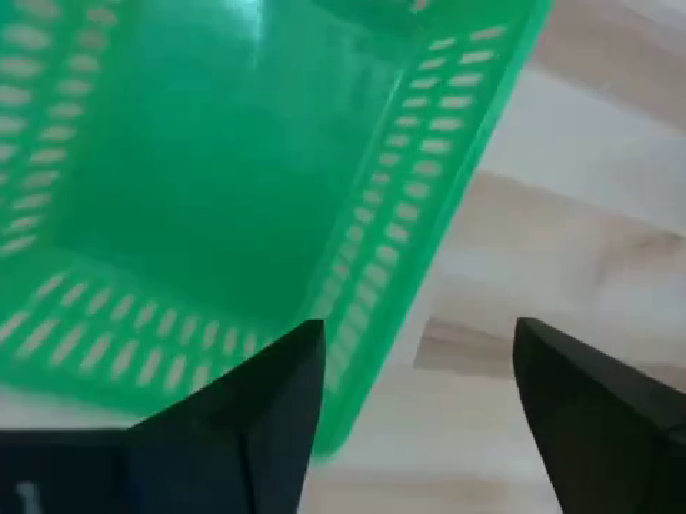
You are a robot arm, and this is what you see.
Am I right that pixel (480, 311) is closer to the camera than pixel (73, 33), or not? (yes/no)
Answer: No.
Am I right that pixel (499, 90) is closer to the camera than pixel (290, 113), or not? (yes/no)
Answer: Yes.
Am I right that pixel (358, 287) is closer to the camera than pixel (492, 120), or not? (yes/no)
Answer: No.
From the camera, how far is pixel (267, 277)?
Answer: About 0.174 m.
